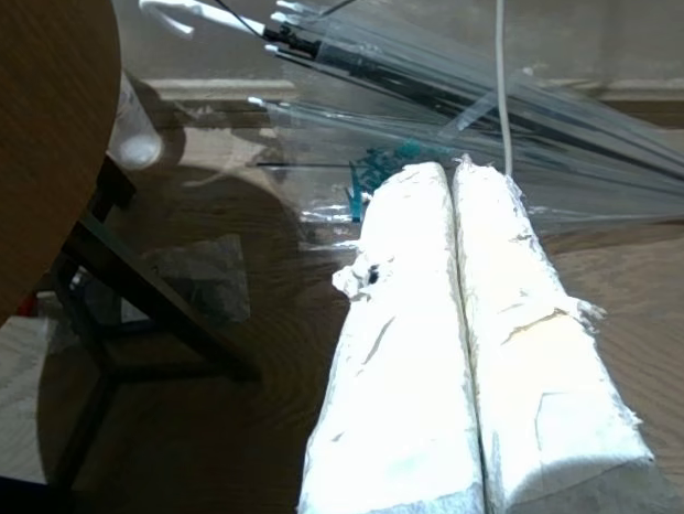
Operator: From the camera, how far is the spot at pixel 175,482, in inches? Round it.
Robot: Around 29 inches
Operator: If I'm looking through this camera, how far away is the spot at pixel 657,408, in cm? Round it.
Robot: Around 69 centimeters
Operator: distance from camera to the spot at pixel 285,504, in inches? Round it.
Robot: Around 28 inches
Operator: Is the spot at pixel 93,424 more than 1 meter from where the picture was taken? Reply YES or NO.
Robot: NO
